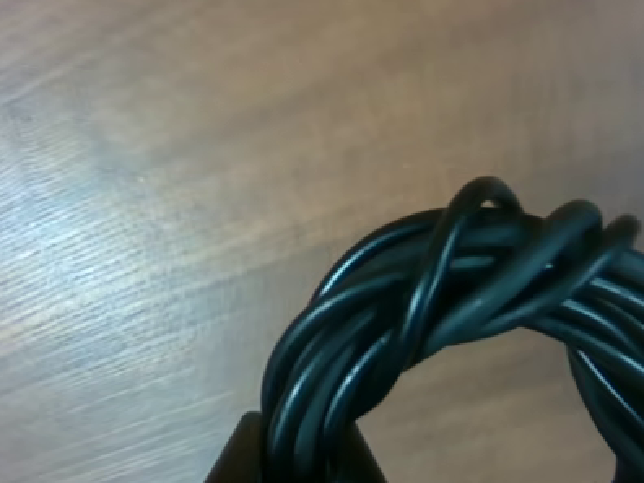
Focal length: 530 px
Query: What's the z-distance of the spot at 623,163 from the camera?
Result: Approx. 195 mm
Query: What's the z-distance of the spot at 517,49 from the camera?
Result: Approx. 197 mm
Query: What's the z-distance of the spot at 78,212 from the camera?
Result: Approx. 220 mm
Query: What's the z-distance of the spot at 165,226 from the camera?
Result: Approx. 216 mm
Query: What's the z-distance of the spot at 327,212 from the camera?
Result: Approx. 208 mm
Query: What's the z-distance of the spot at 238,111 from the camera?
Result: Approx. 210 mm
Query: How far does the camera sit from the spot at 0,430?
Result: Approx. 230 mm
